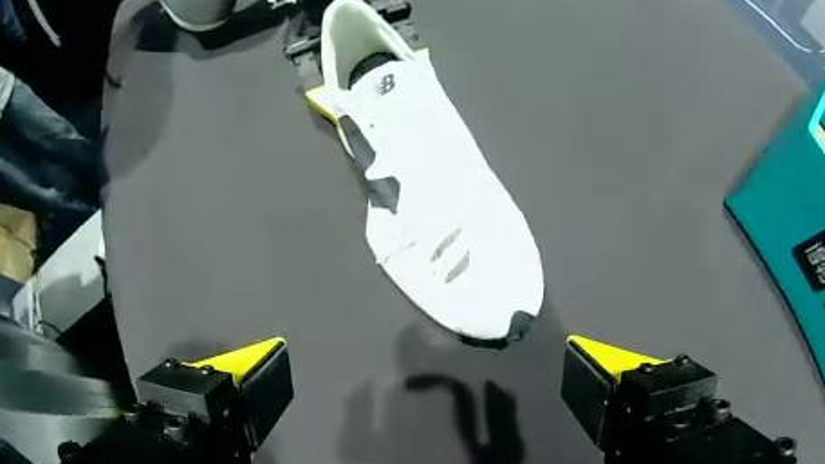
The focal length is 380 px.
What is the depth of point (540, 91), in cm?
37.0
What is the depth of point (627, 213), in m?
0.311
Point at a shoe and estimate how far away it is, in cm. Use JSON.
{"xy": [448, 235], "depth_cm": 24.0}
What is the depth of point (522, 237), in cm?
25.1
